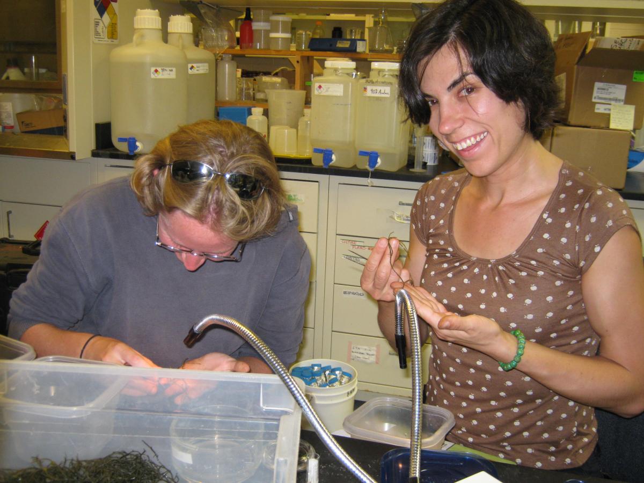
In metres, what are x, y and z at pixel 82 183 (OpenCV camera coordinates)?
(-1.05, -0.25, 2.49)

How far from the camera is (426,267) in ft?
4.19

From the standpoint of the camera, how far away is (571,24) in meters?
3.12

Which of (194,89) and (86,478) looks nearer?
(86,478)

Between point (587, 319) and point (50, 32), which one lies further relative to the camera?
point (50, 32)

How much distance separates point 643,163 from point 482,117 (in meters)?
1.72

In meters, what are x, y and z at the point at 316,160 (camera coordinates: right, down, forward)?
(-0.02, -0.34, 2.38)

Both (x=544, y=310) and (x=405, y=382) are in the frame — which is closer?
(x=544, y=310)

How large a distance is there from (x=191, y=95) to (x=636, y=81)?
184 centimetres

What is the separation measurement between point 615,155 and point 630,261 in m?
1.19

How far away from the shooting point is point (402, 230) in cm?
228

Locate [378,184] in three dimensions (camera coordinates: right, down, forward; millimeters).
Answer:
(228, -228, 2277)

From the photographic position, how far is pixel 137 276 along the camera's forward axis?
1173 millimetres

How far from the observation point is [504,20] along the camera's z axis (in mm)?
1054

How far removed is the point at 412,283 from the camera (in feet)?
4.30

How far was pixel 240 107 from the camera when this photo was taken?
9.15ft

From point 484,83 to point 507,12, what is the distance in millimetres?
143

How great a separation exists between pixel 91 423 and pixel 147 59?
187 centimetres

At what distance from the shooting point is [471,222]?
1225 millimetres

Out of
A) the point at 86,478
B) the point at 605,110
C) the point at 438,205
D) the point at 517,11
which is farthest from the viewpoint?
the point at 605,110

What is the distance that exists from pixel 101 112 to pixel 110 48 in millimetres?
279

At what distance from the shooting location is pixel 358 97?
2.35 meters

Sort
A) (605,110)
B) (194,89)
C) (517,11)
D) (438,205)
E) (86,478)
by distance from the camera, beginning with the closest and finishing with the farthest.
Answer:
(86,478) < (517,11) < (438,205) < (605,110) < (194,89)
